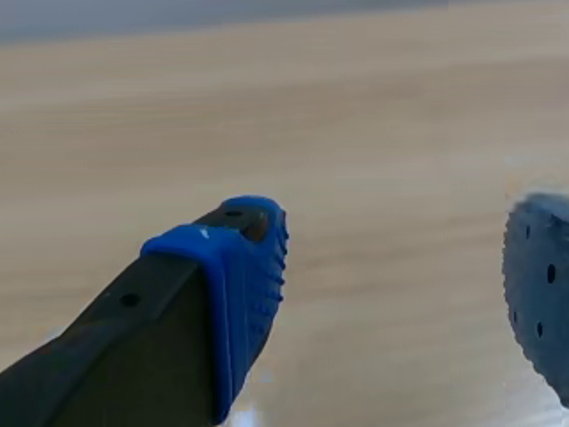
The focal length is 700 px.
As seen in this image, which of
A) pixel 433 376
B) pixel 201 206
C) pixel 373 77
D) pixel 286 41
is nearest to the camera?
pixel 433 376

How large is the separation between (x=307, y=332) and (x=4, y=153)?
0.674 ft

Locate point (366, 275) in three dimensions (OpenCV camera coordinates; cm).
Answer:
(3.9, 3.0, 33.2)

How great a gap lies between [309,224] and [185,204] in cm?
6.6

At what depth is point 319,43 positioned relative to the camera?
0.458 m

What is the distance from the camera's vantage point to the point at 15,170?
0.389 m

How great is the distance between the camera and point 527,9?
0.477 metres

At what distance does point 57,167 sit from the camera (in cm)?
38.9

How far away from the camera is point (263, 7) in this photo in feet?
3.088

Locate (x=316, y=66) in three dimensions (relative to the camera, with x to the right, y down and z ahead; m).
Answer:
(0.021, -0.094, 0.442)

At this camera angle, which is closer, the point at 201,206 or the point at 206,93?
the point at 201,206

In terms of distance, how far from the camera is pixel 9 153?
0.399 meters

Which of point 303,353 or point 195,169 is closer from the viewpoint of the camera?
point 303,353

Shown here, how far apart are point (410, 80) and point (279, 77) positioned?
82 mm

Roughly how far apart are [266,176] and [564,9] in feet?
0.856

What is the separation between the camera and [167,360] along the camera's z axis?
0.106 metres

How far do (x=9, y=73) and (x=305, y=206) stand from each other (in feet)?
0.715

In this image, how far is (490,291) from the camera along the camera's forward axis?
12.69 inches

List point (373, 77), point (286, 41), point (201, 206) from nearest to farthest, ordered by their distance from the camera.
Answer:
point (201, 206), point (373, 77), point (286, 41)

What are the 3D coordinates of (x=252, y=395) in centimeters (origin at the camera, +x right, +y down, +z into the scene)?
(-1.3, 7.6, 29.4)

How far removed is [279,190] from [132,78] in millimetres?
134

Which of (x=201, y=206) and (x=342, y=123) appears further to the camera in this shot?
(x=342, y=123)

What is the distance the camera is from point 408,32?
463mm
